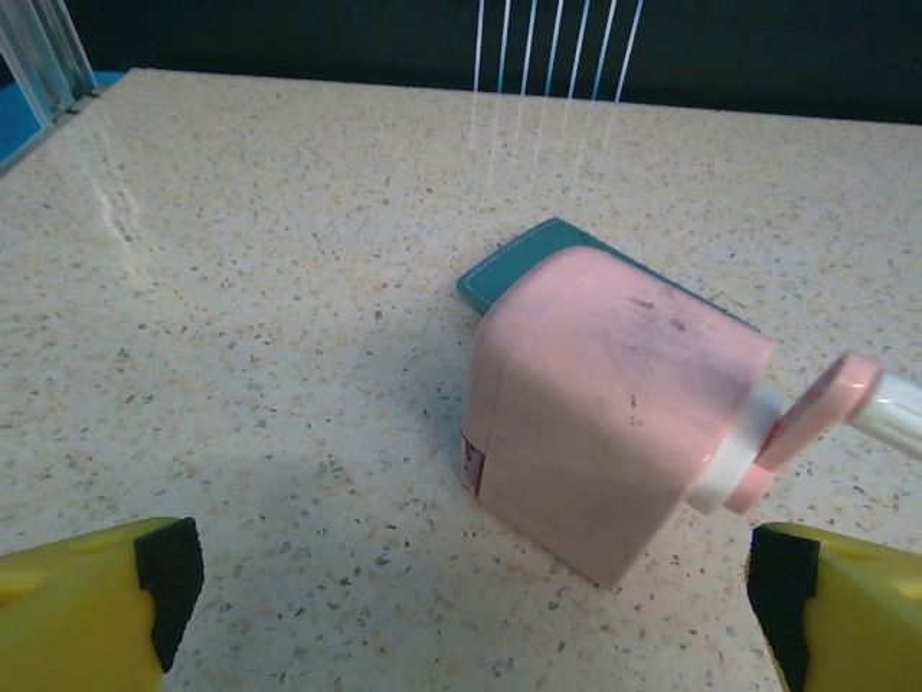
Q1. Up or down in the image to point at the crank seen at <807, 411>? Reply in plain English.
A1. In image space, the end effector points at the crank seen at <807, 411> after moving up.

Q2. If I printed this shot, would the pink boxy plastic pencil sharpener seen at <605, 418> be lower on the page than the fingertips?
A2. No.

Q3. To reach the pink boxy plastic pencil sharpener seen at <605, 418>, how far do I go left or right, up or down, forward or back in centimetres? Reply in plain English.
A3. Expressed in the hand's own frame, the displacement to the pink boxy plastic pencil sharpener seen at <605, 418> is 3.1 centimeters to the right, 0.1 centimeters up and 3.8 centimeters forward.

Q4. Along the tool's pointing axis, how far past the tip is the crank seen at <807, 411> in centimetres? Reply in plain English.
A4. The remaining forward travel before the fingers are even with the crank seen at <807, 411> is 2.0 centimeters.

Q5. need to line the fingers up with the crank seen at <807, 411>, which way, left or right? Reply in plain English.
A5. To bring the tool in line with the crank seen at <807, 411>, nudge it right.

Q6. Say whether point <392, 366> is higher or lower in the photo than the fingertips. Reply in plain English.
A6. In the photo, point <392, 366> appears higher than the fingertips.

